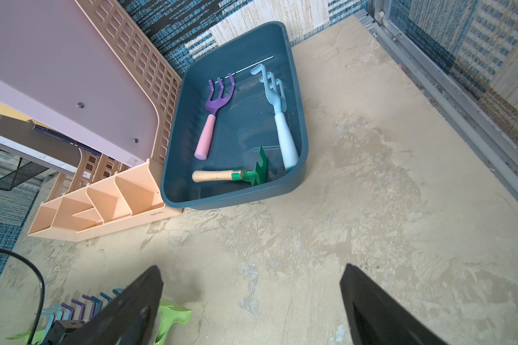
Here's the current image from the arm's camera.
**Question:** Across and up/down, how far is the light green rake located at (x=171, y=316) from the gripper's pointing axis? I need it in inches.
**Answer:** 4.4 in left; 7.5 in down.

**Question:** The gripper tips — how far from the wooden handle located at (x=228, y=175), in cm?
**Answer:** About 25.8 cm.

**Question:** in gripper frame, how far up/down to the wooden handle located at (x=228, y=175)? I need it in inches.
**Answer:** 2.9 in down.

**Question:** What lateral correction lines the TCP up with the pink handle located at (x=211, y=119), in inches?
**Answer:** 3.8 in left.

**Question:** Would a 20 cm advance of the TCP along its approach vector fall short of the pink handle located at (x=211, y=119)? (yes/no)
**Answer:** Yes.

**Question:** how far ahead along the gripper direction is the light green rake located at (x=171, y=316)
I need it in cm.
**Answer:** About 8.8 cm.

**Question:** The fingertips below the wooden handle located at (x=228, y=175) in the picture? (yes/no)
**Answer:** Yes.

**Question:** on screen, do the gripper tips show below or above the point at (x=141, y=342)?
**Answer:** Above.

